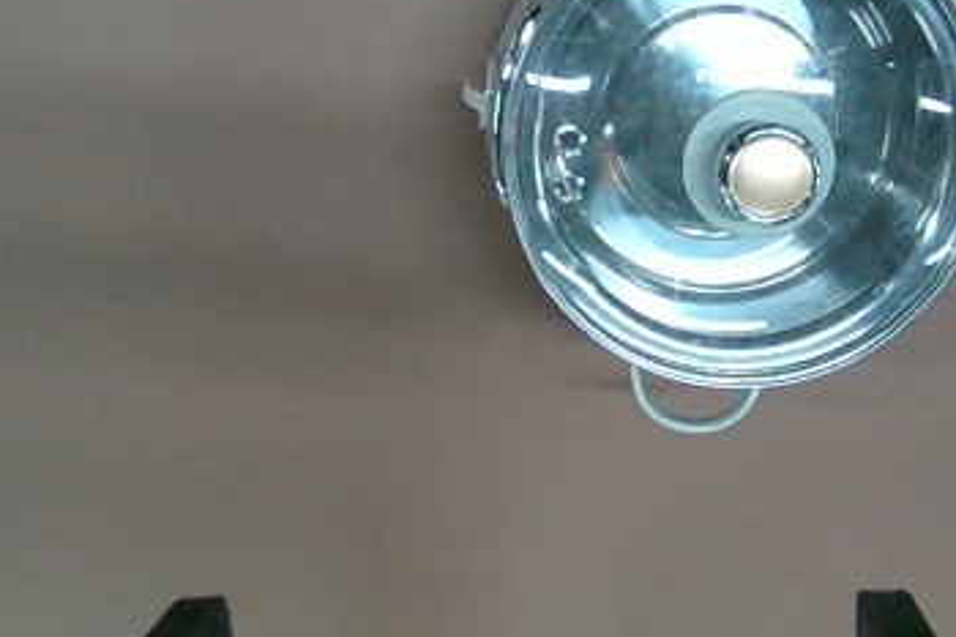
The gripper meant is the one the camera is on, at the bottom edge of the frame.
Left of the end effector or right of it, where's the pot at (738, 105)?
right

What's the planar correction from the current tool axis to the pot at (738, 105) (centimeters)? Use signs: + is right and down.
[6.9, -7.7]

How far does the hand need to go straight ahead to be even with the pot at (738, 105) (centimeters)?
31.9

